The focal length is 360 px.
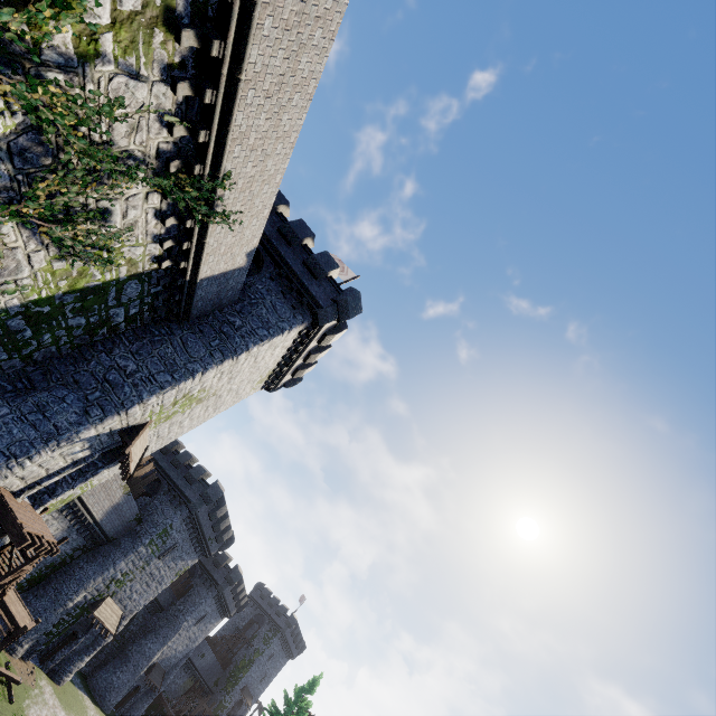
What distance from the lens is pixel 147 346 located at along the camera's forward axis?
14.9m

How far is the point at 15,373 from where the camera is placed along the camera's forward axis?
12352mm

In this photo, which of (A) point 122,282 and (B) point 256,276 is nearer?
(A) point 122,282

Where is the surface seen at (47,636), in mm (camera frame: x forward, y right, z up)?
(27891, -24186, -21659)

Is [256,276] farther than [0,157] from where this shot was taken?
Yes

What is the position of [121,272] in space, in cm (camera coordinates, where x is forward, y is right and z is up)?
(1170, -774, 280)

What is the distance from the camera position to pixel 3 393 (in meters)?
12.0

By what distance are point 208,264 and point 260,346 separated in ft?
16.9

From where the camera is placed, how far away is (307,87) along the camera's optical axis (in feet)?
31.8

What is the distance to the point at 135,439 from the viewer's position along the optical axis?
15094 mm

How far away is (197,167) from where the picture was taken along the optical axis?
9.71 metres

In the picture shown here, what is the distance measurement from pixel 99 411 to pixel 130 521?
2400cm

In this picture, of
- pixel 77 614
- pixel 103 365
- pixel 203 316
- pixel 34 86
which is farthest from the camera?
pixel 77 614

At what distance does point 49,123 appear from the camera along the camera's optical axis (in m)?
6.61

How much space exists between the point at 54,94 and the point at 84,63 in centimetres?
85

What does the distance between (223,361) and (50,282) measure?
23.0 feet

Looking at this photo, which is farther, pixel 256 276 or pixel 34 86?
pixel 256 276

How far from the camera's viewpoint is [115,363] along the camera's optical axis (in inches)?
551

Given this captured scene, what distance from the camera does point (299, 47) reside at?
8.55 metres

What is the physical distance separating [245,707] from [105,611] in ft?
166

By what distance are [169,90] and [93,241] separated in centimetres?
416

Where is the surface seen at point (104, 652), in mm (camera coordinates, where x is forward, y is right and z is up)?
(39594, -28025, -32603)

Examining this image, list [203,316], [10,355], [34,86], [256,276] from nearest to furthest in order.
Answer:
1. [34,86]
2. [10,355]
3. [203,316]
4. [256,276]
